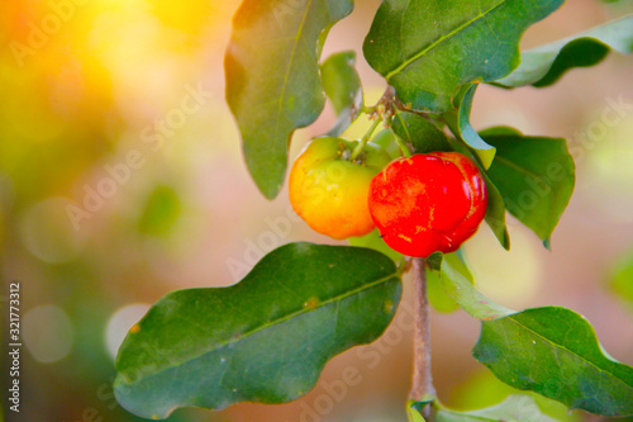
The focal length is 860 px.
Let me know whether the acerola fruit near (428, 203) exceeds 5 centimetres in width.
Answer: no
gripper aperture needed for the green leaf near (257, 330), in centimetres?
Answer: ~2.5 centimetres
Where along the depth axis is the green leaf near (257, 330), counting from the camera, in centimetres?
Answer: ~16.7 centimetres
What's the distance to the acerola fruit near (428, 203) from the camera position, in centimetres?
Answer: ~15.2 centimetres
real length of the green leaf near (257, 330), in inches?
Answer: ~2.3 inches
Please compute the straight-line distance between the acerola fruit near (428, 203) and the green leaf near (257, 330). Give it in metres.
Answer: ~0.043 metres
